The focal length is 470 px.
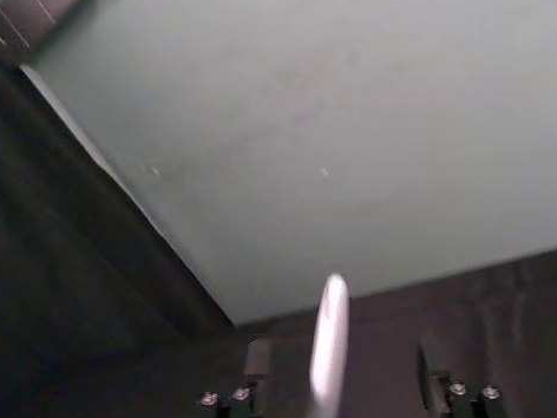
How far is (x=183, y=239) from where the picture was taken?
1004 mm

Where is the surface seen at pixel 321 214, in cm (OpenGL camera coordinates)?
(7.8, -0.9, -82.6)

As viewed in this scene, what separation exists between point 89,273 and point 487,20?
2.768 feet

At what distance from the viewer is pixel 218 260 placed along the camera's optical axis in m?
0.997

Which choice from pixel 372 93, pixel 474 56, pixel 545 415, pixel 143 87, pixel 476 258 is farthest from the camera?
pixel 143 87

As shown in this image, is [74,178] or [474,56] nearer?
[474,56]

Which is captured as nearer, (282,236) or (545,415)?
(545,415)

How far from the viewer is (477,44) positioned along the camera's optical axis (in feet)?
1.898

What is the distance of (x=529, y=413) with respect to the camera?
0.901 ft

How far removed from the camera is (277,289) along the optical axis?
97.5 cm

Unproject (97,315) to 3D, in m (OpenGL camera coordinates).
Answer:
(-0.361, -0.213, -0.969)

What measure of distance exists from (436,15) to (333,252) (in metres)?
0.448

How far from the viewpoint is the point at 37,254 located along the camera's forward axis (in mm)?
918

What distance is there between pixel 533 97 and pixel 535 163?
9.9 cm

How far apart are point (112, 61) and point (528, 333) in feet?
2.528

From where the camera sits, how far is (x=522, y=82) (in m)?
0.582

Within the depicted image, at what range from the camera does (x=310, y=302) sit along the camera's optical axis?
0.960 metres

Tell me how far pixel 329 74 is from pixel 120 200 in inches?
20.05

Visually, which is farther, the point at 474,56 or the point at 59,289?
the point at 59,289

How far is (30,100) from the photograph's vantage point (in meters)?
0.897

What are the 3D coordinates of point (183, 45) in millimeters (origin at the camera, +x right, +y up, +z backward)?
(-153, 265, -750)

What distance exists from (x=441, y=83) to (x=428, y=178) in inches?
6.06

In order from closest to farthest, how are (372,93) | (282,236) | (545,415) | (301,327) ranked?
(545,415) → (301,327) → (372,93) → (282,236)
